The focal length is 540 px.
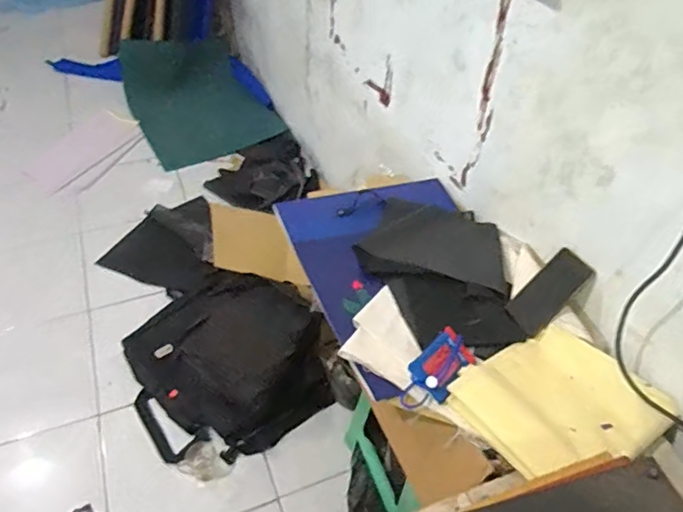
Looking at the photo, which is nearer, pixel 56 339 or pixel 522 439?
pixel 522 439

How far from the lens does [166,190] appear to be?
217.6cm

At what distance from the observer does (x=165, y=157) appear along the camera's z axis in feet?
7.991

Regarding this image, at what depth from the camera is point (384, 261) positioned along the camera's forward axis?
110.8cm

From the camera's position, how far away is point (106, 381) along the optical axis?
60.42 inches

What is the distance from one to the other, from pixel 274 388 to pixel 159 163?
1.305 metres

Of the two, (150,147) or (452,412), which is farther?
(150,147)

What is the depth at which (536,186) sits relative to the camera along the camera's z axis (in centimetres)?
102.6

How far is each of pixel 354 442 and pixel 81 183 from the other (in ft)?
5.084

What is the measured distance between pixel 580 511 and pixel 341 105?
152.5 cm

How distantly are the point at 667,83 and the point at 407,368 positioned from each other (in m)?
0.546

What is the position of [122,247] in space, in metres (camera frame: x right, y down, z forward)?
(-0.785, -0.030, 1.952)

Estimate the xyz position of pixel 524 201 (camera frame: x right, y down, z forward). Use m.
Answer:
(0.359, -0.108, 1.070)

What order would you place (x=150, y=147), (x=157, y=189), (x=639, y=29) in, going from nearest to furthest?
(x=639, y=29) < (x=157, y=189) < (x=150, y=147)

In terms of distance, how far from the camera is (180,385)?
155.4cm

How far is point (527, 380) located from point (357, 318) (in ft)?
0.992

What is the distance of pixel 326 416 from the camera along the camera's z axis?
58.64 inches

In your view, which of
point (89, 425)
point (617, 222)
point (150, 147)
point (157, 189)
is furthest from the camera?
point (150, 147)

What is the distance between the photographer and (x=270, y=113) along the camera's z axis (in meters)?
2.575

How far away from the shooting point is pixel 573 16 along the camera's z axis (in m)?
0.840

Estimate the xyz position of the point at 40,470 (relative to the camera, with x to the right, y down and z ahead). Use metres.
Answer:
(-0.764, 0.543, 1.377)

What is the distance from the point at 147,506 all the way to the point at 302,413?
0.442m

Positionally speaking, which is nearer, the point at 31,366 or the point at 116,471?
the point at 116,471
